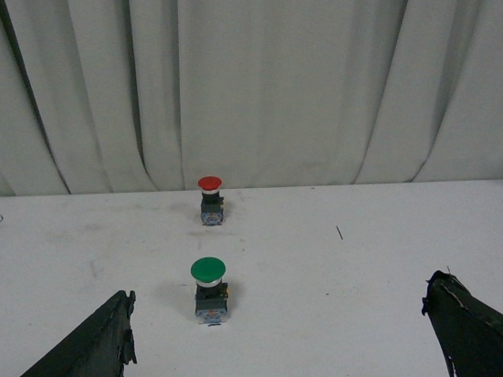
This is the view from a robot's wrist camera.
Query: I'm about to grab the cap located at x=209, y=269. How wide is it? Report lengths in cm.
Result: Approximately 3.3 centimeters
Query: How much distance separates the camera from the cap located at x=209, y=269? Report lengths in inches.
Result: Approximately 15.4 inches
